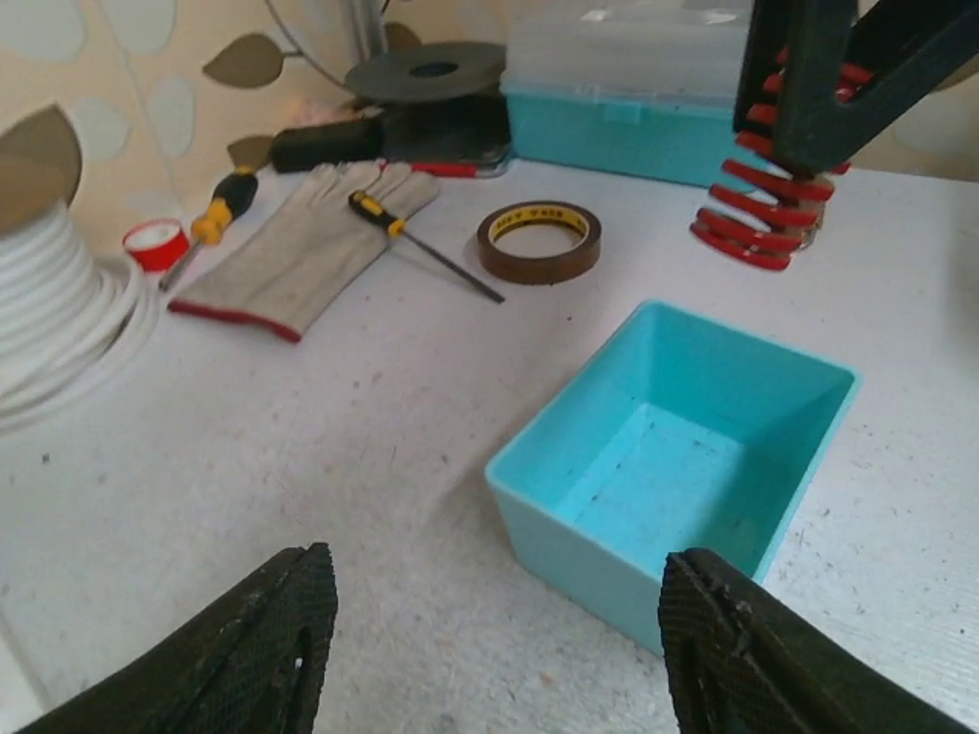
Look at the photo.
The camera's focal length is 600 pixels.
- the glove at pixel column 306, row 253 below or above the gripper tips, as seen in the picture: Above.
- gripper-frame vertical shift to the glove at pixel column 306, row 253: Down 4.6 centimeters.
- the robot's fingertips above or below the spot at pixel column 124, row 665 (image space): Above.
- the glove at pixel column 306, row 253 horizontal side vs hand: Left.
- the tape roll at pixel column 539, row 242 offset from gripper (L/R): Right 2.7 centimeters.
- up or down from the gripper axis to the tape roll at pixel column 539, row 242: Down.
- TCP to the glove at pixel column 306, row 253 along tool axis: 39.7 centimeters.
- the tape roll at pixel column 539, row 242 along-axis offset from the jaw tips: 41.7 centimeters.
